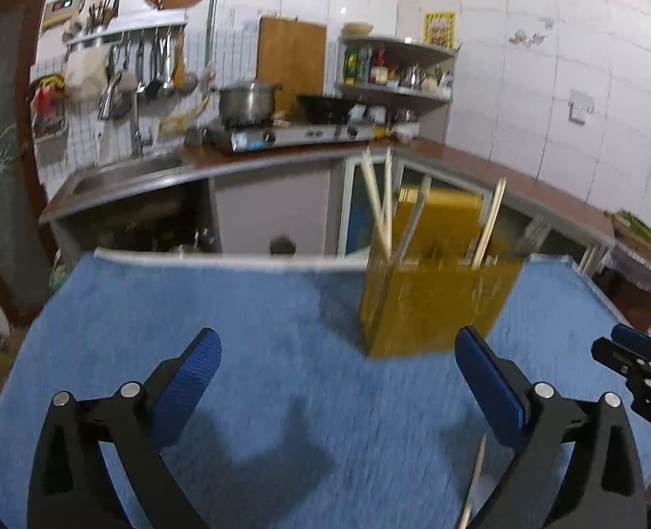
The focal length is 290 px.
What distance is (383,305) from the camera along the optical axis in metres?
0.257

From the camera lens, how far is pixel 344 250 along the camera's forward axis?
4.878ft

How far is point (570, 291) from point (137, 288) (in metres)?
0.764

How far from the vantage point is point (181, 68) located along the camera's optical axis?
3.125 ft

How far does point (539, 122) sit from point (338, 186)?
119.3 cm

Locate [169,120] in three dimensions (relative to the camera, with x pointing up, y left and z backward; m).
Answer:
(0.657, 0.732, -1.067)

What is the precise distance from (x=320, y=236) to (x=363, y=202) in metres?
0.275

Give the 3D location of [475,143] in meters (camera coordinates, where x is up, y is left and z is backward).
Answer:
(0.738, -0.918, -1.479)

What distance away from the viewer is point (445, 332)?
0.287m

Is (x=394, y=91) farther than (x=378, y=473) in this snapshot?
Yes

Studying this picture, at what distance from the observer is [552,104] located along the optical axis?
982 millimetres

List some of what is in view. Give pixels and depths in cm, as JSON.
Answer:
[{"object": "blue mat", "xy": [253, 326], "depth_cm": 33.0}]

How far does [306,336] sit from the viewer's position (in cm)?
32.4

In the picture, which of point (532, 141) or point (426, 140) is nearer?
point (532, 141)

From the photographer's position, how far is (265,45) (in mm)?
1162

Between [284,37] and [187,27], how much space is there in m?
0.540

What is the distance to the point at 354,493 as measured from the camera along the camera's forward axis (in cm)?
17.9

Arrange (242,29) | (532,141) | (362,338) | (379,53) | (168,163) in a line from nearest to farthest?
1. (362,338)
2. (168,163)
3. (242,29)
4. (532,141)
5. (379,53)
